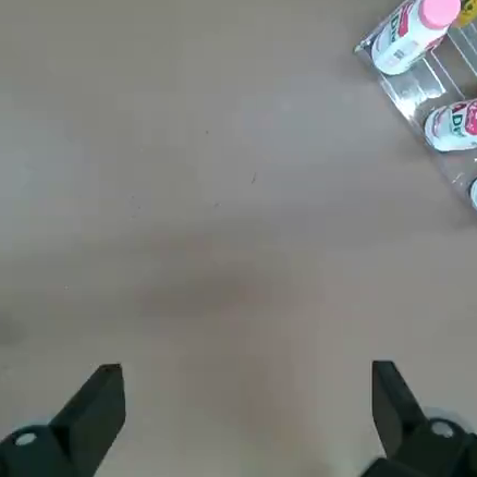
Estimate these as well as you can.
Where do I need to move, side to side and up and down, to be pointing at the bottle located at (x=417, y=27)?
The offset is 0.162 m to the right and 0.224 m up.
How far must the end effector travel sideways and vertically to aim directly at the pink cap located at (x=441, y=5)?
You'd go 0.179 m to the right and 0.239 m up.
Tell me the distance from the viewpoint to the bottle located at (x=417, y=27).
It's 0.455 m away.
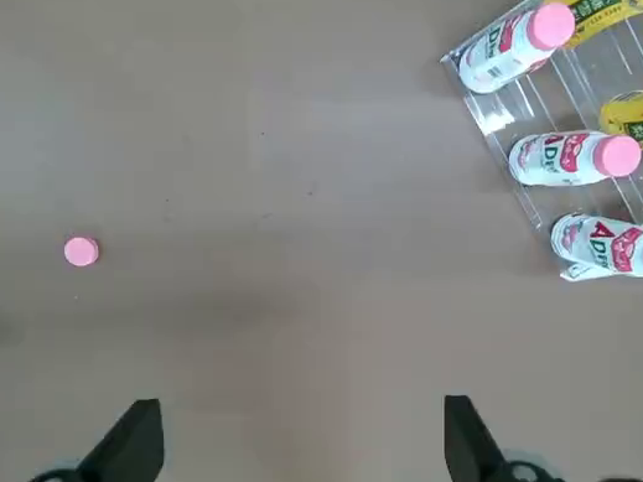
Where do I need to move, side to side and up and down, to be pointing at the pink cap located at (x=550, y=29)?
The offset is 0.207 m to the right and 0.208 m up.
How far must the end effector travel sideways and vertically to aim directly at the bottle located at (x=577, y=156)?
You'd go 0.258 m to the right and 0.093 m up.
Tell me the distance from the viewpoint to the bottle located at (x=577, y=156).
It's 0.490 m away.
